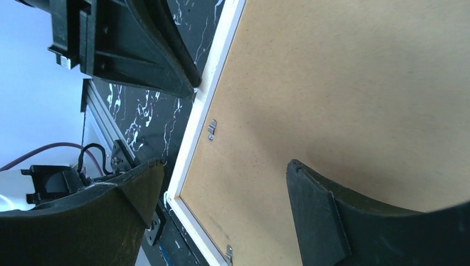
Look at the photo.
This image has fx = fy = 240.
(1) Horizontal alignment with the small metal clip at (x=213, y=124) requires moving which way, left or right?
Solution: left
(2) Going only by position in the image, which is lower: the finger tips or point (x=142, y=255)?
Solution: point (x=142, y=255)
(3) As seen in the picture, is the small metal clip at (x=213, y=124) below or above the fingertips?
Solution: above
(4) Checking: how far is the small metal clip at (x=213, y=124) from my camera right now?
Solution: 9.2 inches
